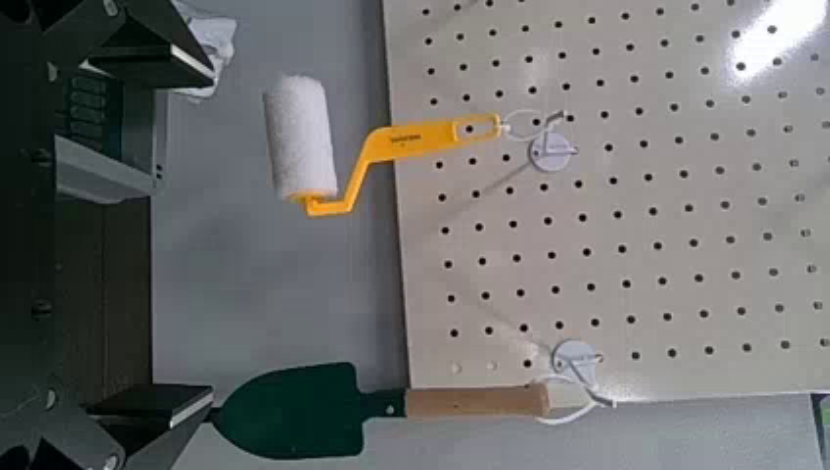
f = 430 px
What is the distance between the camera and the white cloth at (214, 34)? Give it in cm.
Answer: 23.7
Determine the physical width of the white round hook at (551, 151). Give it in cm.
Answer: 3.5
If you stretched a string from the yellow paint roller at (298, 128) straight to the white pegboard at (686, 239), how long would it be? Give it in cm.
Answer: 31.4
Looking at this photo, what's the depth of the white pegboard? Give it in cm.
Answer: 34.4
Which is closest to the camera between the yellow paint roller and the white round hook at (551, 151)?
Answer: yellow paint roller
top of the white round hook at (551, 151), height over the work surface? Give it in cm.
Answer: 3.9
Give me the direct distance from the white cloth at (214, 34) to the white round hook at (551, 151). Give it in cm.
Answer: 26.2
